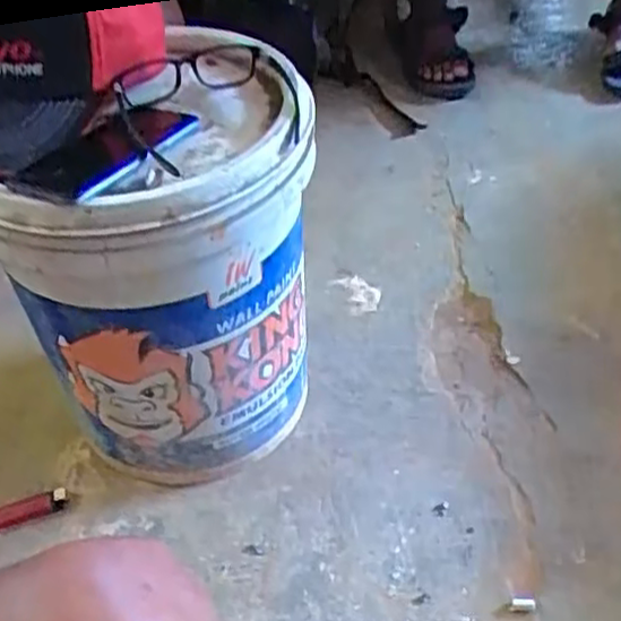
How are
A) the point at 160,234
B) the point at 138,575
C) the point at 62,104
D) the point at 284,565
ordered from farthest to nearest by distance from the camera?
1. the point at 284,565
2. the point at 62,104
3. the point at 160,234
4. the point at 138,575

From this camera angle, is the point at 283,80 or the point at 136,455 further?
the point at 136,455

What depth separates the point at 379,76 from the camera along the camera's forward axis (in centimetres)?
140.4

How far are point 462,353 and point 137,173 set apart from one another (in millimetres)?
474

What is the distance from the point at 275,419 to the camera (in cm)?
83.0

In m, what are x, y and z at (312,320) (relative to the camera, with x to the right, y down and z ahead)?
(0.003, 0.013, 1.021)

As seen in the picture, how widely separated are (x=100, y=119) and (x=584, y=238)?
554mm

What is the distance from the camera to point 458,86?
1310 millimetres

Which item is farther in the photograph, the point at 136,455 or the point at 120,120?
the point at 136,455

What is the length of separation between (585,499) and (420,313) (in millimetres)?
319

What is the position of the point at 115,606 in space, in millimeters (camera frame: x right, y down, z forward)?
(-82, 125, 330)

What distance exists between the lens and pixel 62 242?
593 millimetres

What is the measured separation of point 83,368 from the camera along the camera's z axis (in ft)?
2.388

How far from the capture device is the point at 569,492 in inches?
30.92

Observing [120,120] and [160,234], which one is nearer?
[160,234]

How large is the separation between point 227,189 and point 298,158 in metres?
0.075

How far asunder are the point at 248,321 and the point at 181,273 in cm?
9.5

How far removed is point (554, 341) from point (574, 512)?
232 mm

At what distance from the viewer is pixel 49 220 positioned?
58.4 centimetres

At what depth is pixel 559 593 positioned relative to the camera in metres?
0.723

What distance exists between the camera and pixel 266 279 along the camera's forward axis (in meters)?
0.706

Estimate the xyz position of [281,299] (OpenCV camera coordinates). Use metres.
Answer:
(-0.028, -0.010, 0.741)

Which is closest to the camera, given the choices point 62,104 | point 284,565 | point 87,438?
point 62,104
